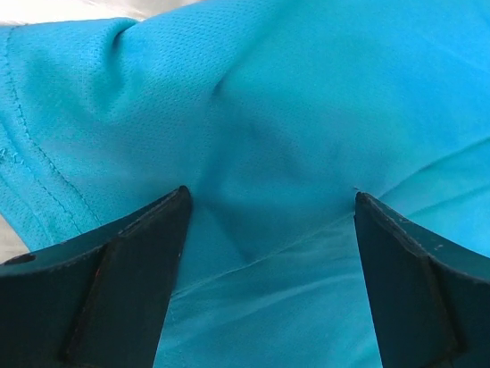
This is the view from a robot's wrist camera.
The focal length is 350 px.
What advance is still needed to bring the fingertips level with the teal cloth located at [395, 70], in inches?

2.3 inches.

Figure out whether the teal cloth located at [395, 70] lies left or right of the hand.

Right.

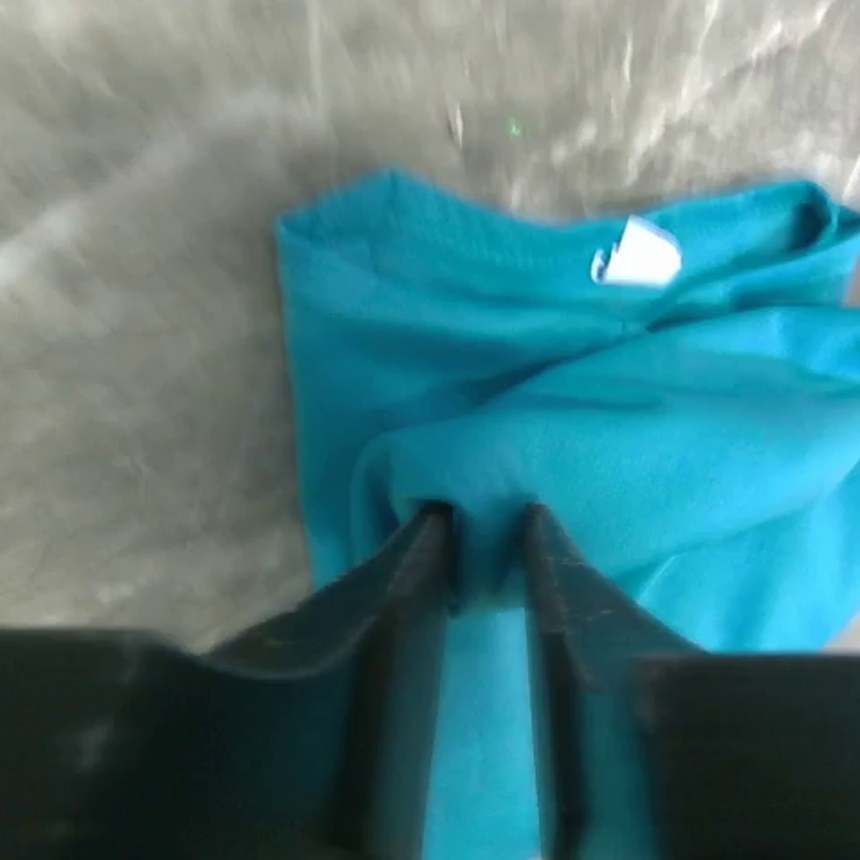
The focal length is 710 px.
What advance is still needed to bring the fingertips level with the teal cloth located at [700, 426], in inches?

1.6 inches.

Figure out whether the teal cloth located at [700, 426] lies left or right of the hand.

Right.

